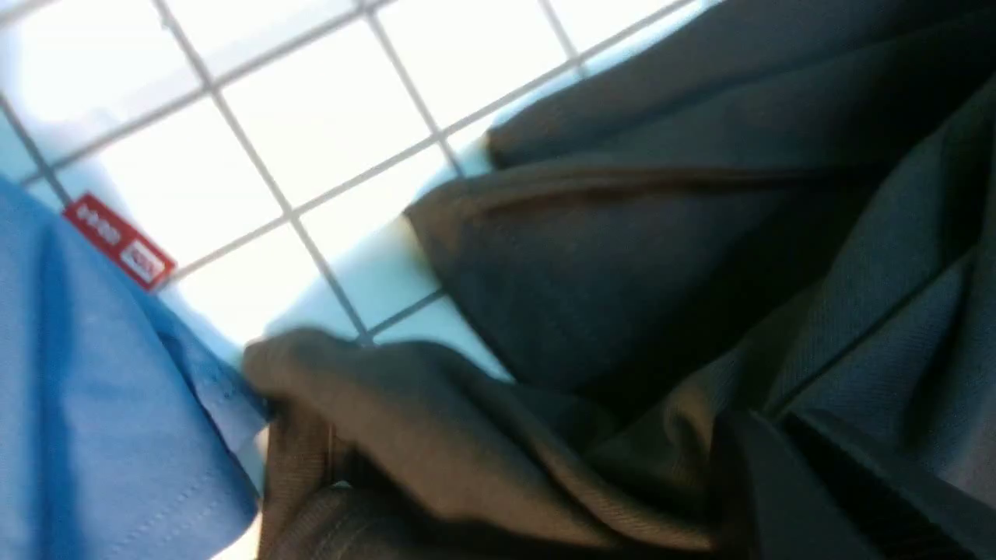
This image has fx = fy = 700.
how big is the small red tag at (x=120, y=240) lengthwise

~1.2 in.

